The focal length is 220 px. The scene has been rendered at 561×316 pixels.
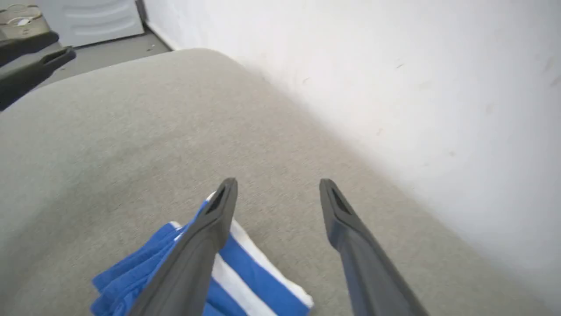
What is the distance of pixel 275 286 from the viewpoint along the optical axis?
0.210 meters

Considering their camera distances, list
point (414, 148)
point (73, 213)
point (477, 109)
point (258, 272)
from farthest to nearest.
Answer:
point (414, 148)
point (477, 109)
point (73, 213)
point (258, 272)

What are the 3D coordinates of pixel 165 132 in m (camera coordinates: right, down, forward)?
(-0.186, -0.041, 0.352)

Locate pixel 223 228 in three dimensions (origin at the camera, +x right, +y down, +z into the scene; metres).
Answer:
(-0.022, 0.028, 0.084)

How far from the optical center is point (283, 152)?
14.14 inches

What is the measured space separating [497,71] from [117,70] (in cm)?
68.2

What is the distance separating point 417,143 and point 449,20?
0.657 ft

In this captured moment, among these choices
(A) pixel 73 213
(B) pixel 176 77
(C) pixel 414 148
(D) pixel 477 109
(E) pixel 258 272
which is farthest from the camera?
(B) pixel 176 77

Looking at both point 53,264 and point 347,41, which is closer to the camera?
point 53,264

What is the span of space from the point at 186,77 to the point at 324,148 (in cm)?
34.6

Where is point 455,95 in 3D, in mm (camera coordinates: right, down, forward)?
(265, -93, 317)

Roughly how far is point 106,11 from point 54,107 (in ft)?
4.544

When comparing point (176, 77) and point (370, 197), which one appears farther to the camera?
point (176, 77)

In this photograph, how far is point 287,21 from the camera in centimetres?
49.9

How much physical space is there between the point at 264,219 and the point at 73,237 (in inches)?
8.69

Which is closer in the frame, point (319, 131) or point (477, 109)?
point (477, 109)

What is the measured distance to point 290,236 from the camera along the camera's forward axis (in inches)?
10.36

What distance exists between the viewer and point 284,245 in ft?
0.836

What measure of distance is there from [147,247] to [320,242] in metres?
0.190

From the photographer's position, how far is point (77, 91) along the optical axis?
0.412 m

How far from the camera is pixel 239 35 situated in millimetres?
683

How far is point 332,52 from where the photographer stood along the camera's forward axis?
17.55 inches

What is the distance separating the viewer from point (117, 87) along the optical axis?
1.399 feet
